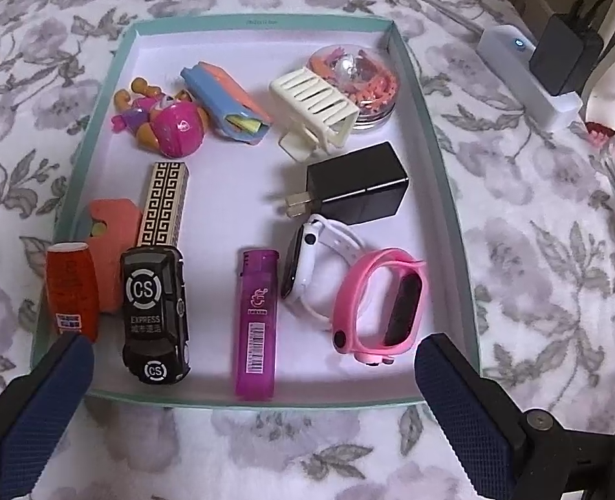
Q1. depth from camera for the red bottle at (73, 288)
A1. 17.0 cm.

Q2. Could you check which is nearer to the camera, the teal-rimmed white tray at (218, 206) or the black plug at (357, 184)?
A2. The black plug.

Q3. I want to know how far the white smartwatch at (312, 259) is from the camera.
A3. 19.8 cm.

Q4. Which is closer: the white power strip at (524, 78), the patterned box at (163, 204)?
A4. The patterned box.

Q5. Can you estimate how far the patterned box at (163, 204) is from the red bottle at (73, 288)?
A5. 7.7 cm.

